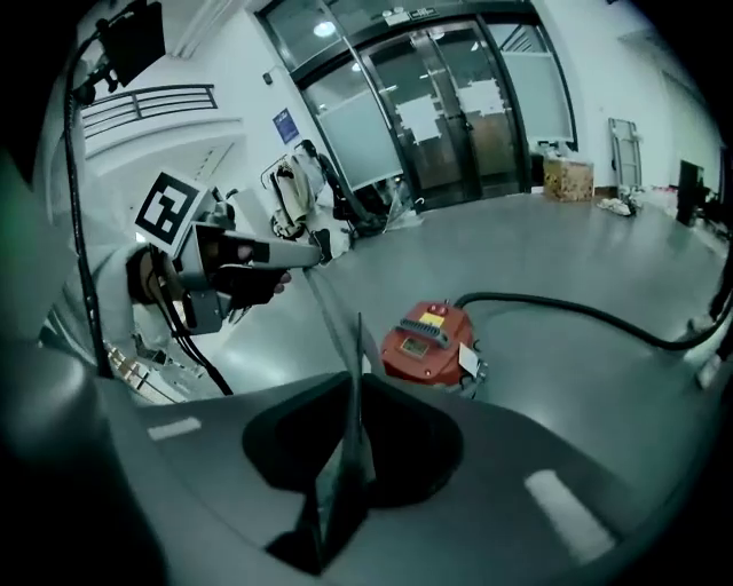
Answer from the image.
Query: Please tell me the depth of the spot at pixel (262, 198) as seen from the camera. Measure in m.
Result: 2.5
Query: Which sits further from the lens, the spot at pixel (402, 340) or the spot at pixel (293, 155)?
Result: spot at pixel (293, 155)
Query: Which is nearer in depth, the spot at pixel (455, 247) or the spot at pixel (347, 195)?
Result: spot at pixel (455, 247)
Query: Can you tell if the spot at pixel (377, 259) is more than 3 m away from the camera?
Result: nope
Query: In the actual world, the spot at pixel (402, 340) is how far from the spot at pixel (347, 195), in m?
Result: 2.2
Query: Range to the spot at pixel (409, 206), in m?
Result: 2.3
